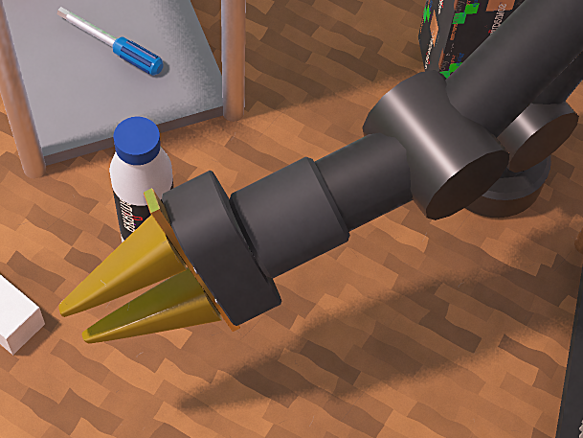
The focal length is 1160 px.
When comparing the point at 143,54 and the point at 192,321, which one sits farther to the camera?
the point at 143,54

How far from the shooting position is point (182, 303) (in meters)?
0.71

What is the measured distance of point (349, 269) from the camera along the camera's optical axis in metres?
0.88

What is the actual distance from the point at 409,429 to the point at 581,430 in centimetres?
11.8

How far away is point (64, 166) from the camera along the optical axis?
90.9 centimetres

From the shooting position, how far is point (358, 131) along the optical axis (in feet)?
3.07

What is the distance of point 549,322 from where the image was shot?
2.826 ft

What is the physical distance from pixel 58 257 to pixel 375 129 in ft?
0.97

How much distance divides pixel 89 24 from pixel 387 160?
365 mm

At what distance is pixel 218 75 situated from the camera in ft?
3.09

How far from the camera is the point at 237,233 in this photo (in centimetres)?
66.3

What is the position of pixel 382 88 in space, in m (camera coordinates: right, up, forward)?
(0.075, 0.107, 0.958)

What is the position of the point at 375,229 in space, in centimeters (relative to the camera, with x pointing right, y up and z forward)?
(6.5, -0.8, 89.3)

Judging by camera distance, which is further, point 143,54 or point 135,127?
point 143,54

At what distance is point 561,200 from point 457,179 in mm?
267

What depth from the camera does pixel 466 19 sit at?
0.86 metres

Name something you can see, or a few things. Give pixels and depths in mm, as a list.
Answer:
- screwdriver (119,45): 933 mm
- bottle (138,171): 774 mm
